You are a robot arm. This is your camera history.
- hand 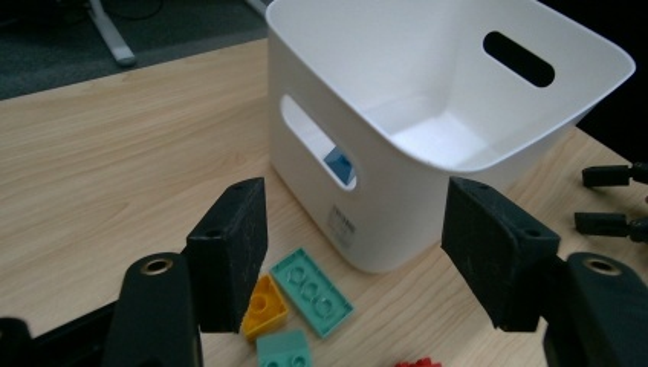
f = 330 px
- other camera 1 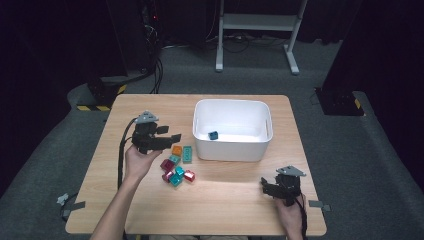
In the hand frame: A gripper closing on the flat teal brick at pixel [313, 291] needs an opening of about 3.3 centimeters.
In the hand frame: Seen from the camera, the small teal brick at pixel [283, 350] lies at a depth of 20.7 centimeters.
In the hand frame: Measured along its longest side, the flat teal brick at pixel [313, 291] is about 6.4 centimeters.
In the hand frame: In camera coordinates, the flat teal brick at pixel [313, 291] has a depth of 25.1 centimeters.
